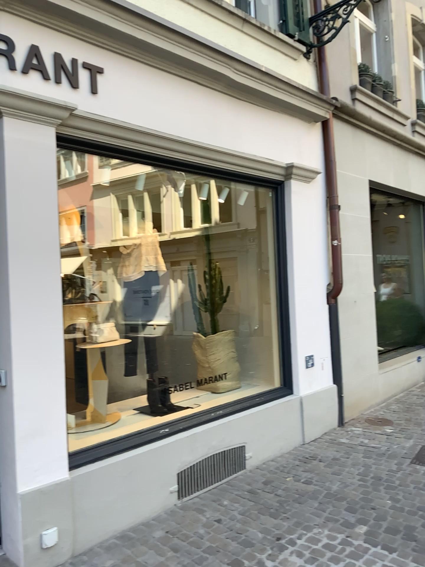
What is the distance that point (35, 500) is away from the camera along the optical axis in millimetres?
2596

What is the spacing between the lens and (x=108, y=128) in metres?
3.07

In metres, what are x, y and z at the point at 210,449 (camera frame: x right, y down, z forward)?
(-0.02, 1.29, 3.63)

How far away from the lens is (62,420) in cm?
276

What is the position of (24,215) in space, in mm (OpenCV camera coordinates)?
(-1054, -373, 2629)

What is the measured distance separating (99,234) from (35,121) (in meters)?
1.65

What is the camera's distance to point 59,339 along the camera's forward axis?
277cm

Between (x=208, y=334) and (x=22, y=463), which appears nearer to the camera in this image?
(x=22, y=463)

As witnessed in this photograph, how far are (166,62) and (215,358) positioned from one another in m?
2.73

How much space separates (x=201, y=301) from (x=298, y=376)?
47.6 inches

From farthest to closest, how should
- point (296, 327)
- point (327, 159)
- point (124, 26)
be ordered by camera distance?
1. point (327, 159)
2. point (296, 327)
3. point (124, 26)

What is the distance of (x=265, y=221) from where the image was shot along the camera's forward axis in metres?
4.98

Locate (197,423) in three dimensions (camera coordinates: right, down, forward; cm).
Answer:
(-12, 107, 359)

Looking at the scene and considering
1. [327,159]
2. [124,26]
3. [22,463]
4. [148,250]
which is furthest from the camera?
[327,159]

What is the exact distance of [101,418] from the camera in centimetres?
368

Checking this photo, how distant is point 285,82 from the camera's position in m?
4.18

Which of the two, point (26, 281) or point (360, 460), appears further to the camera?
point (360, 460)

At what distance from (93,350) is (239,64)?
2.53m

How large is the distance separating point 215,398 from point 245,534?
1.44 m

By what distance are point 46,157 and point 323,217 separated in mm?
2990

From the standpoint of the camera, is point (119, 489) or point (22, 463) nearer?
point (22, 463)

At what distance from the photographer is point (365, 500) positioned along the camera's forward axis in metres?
3.28

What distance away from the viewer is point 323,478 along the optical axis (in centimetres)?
364
